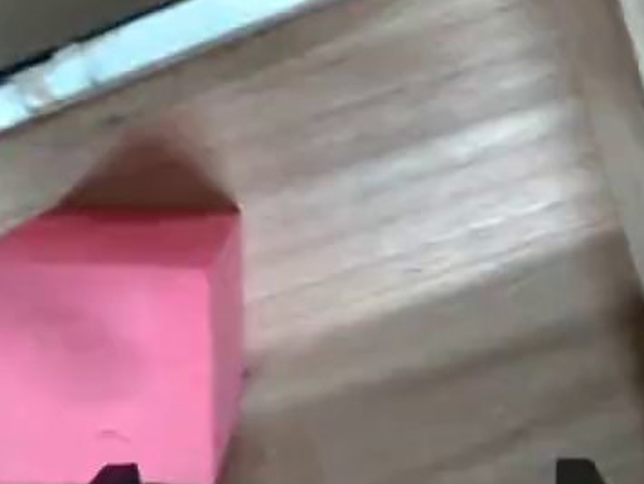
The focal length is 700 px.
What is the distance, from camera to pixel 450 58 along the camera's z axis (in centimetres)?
21.0

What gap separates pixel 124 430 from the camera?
17.7 centimetres

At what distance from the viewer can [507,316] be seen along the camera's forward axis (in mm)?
233

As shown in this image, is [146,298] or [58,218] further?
[58,218]

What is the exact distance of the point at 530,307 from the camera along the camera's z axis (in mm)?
232

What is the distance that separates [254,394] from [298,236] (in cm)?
5.8

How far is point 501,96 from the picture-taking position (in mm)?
213

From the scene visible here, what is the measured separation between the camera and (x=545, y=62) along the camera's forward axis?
20.9cm

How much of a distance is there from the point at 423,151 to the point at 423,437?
0.334ft

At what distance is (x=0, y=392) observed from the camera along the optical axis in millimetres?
176

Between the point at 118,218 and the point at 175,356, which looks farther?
the point at 118,218

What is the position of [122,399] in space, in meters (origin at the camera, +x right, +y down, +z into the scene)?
(-0.047, 0.038, 0.175)

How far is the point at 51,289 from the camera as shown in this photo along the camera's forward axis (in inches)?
6.63

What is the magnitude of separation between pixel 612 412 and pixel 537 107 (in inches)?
4.44

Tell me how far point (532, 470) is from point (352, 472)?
65 millimetres

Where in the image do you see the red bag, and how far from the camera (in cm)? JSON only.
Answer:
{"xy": [104, 345], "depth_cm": 17.2}

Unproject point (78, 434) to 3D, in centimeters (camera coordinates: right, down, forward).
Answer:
(-5.8, 4.6, 17.8)

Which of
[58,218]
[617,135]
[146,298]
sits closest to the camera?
[146,298]
